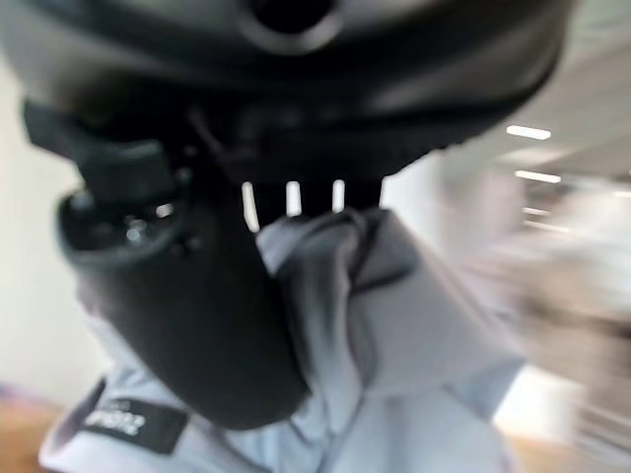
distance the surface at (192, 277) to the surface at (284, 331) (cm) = 3.1
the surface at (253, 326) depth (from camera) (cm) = 7.3
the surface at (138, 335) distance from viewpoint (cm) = 6.6
